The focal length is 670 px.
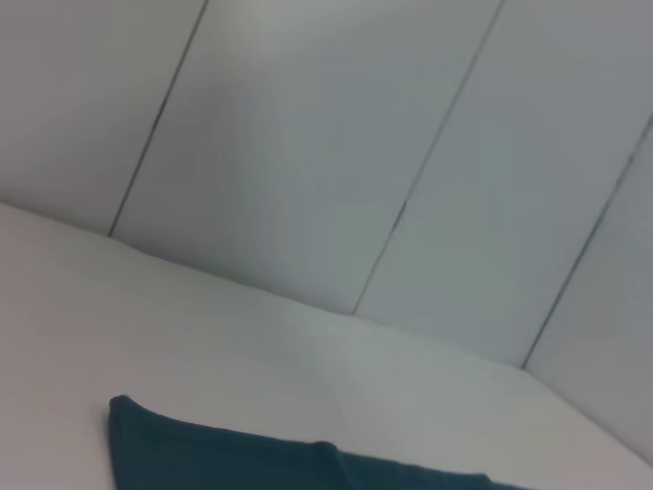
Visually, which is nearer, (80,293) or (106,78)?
(80,293)

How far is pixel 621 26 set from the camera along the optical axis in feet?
3.658

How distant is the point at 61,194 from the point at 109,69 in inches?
6.78

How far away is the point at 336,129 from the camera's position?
0.984 metres

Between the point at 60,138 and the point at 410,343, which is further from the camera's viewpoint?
the point at 410,343

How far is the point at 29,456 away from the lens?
41.1 centimetres

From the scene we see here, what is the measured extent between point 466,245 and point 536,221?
0.143 meters

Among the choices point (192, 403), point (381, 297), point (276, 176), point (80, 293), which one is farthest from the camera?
point (381, 297)

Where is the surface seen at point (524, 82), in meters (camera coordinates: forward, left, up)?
(1.078, -0.317, 0.261)

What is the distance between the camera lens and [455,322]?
1.184 m

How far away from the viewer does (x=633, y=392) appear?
1.089 m

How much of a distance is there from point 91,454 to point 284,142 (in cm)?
60.1

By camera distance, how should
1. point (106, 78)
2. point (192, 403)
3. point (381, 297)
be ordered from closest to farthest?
point (192, 403)
point (106, 78)
point (381, 297)

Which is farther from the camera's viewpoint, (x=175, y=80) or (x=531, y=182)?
(x=531, y=182)

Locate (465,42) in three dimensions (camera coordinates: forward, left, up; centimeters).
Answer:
(101.5, -20.9, 30.6)

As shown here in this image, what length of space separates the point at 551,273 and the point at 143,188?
744mm

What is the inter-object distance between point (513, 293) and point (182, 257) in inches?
23.84

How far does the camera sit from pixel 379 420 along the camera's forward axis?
28.30 inches

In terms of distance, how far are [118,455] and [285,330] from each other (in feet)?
1.445

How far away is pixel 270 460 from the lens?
0.530 metres

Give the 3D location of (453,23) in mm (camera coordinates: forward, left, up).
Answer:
(998, -188, 329)

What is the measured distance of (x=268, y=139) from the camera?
0.952 metres

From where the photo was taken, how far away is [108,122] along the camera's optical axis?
34.27 inches
